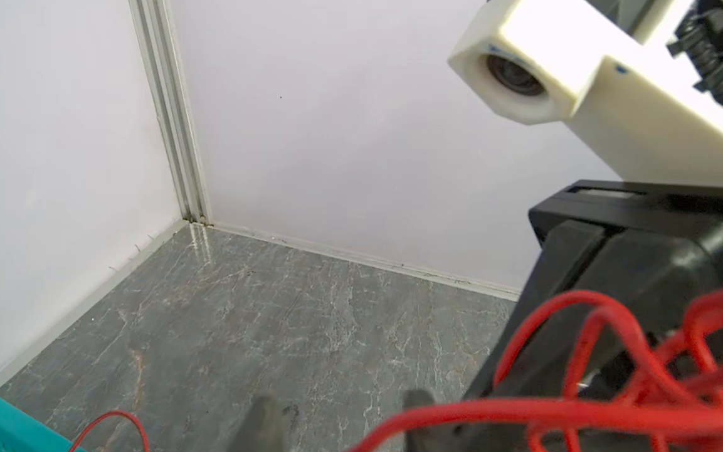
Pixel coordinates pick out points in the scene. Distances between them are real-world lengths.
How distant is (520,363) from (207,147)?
24.60 inches

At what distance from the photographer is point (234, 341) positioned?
0.484m

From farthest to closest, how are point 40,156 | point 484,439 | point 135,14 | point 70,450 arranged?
point 135,14, point 40,156, point 70,450, point 484,439

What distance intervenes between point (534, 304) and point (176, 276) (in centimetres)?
53.4

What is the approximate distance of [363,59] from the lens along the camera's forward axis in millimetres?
507

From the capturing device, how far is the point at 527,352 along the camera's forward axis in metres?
0.124

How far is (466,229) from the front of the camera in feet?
1.871

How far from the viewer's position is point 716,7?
12.7 cm

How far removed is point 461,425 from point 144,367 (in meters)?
0.432

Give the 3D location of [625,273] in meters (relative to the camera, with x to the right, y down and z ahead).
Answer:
(0.067, 0.011, 0.115)

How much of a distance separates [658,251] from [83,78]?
0.601 meters

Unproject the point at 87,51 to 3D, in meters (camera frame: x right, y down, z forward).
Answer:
(-0.346, -0.206, 0.492)

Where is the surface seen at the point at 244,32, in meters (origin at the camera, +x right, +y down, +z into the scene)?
(-0.159, -0.244, 0.539)

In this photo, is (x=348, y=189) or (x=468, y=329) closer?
(x=468, y=329)

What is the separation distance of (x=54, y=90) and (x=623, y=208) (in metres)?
0.572

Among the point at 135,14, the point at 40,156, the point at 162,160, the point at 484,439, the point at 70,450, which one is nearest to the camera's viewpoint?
the point at 484,439

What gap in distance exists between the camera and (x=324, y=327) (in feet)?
1.639

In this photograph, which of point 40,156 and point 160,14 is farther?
point 160,14

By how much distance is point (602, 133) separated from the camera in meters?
0.129

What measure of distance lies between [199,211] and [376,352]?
40.9 cm

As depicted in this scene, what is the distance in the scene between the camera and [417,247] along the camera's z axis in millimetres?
610

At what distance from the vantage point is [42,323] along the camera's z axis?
51.1 centimetres

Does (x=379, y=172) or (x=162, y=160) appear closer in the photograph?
(x=379, y=172)
